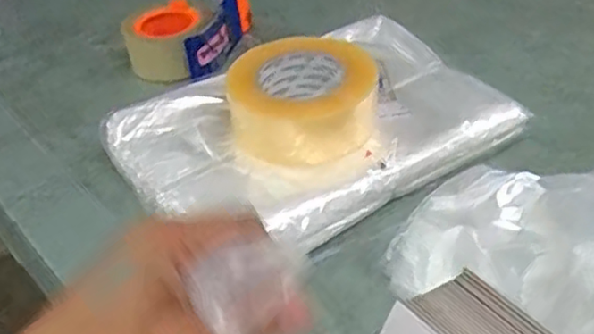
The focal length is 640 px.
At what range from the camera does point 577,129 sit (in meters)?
0.62

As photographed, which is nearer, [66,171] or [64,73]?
[66,171]

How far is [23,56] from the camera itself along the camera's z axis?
0.82 metres

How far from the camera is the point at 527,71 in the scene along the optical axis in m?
0.71

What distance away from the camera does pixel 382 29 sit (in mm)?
715

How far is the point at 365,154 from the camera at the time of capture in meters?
0.56

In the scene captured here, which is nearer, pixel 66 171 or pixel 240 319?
pixel 240 319

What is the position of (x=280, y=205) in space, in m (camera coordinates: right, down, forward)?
(-0.013, 0.031, 0.515)

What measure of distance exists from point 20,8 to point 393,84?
591mm

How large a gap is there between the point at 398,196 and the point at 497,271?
13.7cm

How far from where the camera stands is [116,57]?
78.1cm

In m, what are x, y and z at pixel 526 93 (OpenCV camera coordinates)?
(0.242, -0.078, 0.674)

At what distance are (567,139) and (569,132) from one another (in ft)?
0.04

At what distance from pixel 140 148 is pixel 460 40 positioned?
397mm

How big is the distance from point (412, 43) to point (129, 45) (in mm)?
322

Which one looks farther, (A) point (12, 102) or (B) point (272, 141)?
(A) point (12, 102)

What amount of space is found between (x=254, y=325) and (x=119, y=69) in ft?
1.93

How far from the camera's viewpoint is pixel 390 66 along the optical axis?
0.67 metres

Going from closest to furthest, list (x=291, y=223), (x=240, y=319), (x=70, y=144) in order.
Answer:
(x=240, y=319) < (x=291, y=223) < (x=70, y=144)

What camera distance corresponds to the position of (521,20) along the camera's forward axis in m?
0.80

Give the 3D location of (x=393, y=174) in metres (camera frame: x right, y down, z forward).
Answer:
(0.081, 0.006, 0.539)

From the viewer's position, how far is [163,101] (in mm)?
626

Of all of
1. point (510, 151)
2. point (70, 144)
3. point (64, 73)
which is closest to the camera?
point (510, 151)
